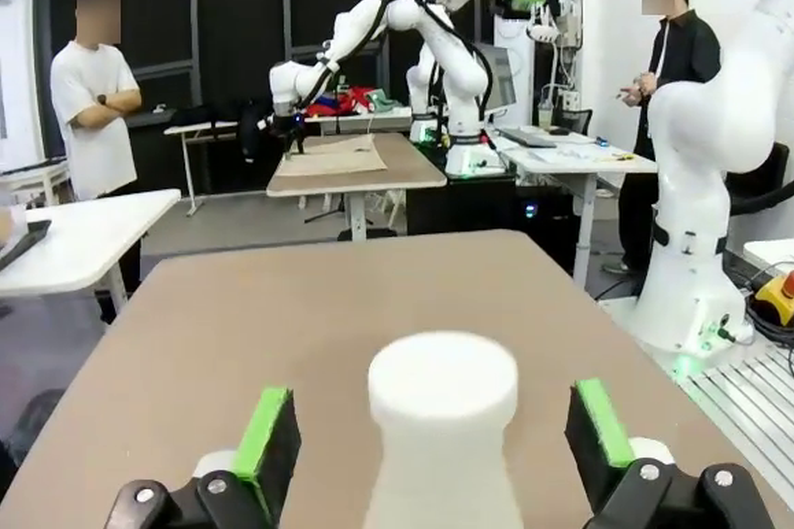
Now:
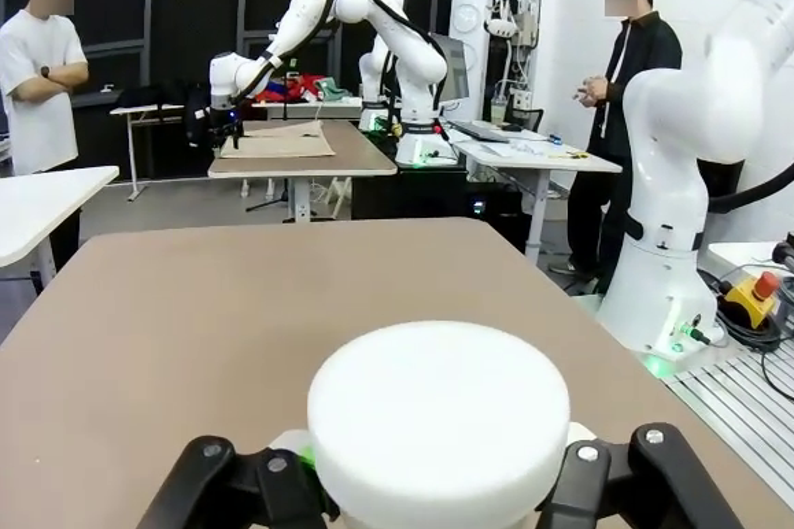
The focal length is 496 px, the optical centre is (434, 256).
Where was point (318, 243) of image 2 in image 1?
[371, 260]
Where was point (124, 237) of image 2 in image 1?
[193, 260]
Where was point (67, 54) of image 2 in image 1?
[119, 81]
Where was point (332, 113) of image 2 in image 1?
[384, 123]
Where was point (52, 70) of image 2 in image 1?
[109, 98]
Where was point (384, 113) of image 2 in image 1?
[433, 123]
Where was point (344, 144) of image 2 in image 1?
[396, 157]
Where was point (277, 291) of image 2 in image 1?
[335, 305]
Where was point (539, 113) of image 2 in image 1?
[588, 113]
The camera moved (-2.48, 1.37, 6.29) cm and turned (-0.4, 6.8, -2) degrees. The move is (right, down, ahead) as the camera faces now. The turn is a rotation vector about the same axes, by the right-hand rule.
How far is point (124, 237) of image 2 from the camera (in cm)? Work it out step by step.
Same point in image 1: (193, 260)
Lens distortion: too large to triangulate
Depth by eye ~ 59.7 cm
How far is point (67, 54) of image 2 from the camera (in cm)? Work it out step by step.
Same point in image 1: (119, 81)
Lens distortion: too large to triangulate
Depth by eye ~ 168.5 cm
